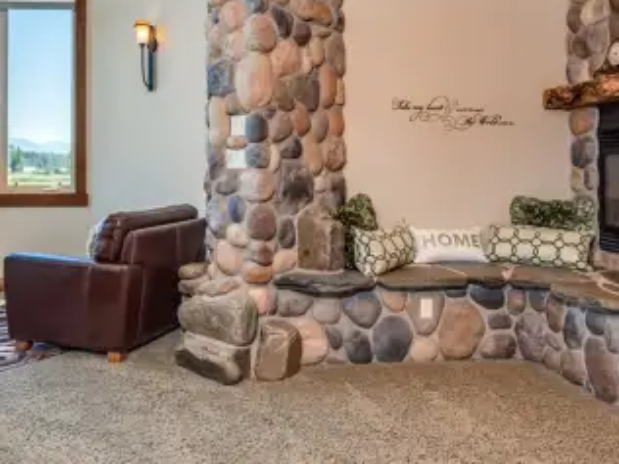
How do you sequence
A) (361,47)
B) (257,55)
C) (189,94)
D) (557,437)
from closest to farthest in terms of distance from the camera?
(557,437) → (257,55) → (361,47) → (189,94)

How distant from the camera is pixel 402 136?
3959 millimetres

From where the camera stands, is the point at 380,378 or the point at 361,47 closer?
the point at 380,378

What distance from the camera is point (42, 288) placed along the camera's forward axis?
348 centimetres

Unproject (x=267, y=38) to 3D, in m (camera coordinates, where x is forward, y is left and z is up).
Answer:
(3.13, 0.24, 1.12)

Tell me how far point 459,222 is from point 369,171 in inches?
28.8

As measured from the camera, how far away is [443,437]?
2.57 meters

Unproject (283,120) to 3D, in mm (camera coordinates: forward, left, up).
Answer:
(3306, 159, 671)

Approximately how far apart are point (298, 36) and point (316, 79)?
302 millimetres

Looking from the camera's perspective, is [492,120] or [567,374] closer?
[567,374]

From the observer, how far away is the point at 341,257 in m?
3.53

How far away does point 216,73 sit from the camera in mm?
3246

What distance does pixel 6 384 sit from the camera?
3149 millimetres

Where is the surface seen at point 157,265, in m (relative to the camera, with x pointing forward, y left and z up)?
(3.58, 0.95, -0.19)

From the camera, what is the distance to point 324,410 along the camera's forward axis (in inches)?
112

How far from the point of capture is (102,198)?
511 cm

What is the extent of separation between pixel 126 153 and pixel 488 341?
3347 mm

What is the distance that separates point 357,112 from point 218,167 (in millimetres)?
1149

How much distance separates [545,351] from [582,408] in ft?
1.92

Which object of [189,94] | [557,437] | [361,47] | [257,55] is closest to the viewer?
[557,437]

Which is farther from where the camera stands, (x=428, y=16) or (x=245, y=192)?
(x=428, y=16)

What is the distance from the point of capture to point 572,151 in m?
4.03

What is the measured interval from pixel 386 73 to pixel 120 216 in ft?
6.66
